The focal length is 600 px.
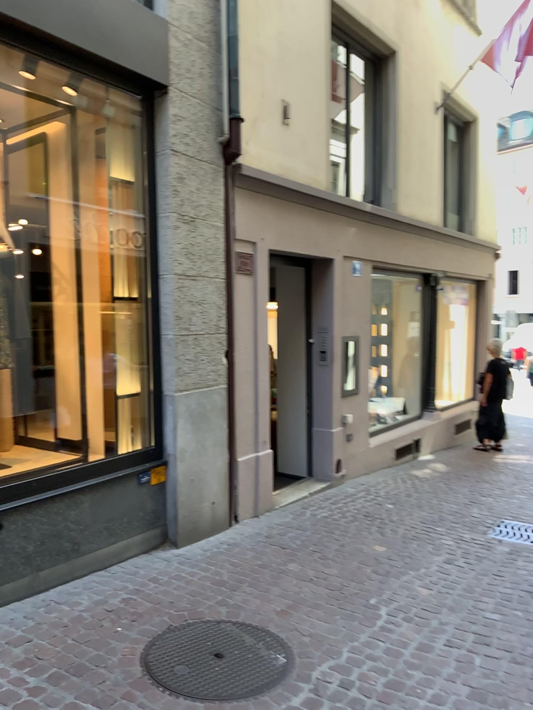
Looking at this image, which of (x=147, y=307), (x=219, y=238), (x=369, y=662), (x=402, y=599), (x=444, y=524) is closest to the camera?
(x=369, y=662)

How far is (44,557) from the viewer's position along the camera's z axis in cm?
341

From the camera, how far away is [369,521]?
490cm

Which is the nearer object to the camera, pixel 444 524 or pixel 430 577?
pixel 430 577

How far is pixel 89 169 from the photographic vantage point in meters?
4.53

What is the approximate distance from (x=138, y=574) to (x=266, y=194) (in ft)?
10.1

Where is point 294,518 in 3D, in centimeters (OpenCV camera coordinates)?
(22, 137, 491)

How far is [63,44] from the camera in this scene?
349 cm

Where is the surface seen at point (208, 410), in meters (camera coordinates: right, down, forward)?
(-0.45, 0.43, 4.48)

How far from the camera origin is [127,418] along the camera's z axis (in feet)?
14.1

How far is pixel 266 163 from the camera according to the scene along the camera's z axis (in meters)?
4.90

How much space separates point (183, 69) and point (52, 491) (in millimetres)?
2964

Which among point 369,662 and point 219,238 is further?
point 219,238

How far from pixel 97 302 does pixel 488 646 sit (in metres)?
3.42

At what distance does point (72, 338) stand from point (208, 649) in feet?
8.47

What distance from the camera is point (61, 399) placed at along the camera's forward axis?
4605 mm

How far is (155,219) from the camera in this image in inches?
162

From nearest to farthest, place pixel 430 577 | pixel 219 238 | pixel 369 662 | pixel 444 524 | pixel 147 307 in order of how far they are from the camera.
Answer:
pixel 369 662, pixel 430 577, pixel 147 307, pixel 219 238, pixel 444 524

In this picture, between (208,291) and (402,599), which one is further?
(208,291)

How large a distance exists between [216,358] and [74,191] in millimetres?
1663

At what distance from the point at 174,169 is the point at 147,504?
2.34 m

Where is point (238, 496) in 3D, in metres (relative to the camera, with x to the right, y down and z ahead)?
(-0.23, 1.17, 4.83)

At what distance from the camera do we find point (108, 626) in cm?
303
